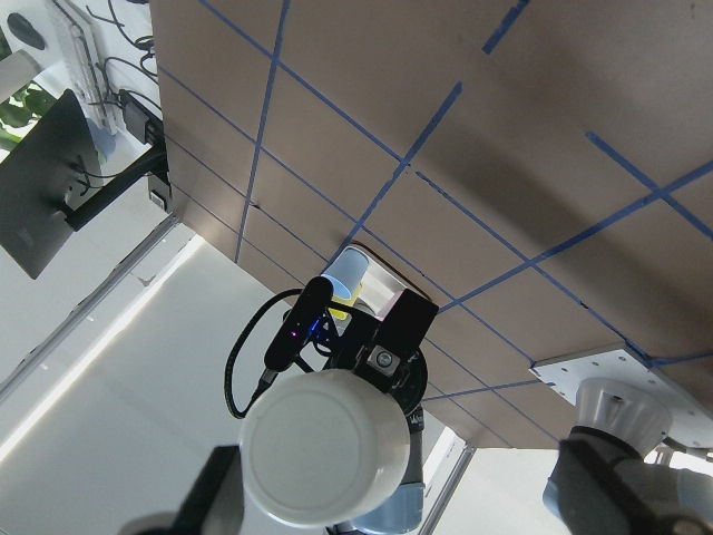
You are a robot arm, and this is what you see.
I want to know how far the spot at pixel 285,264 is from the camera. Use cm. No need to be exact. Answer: 136 cm
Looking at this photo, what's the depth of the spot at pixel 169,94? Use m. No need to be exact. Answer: 1.02 m
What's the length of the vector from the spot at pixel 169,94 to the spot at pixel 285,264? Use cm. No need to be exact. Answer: 51 cm
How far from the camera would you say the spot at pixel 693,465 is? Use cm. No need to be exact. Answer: 91 cm
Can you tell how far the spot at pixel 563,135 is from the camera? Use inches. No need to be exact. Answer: 22 in
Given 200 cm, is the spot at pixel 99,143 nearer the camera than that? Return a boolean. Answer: true
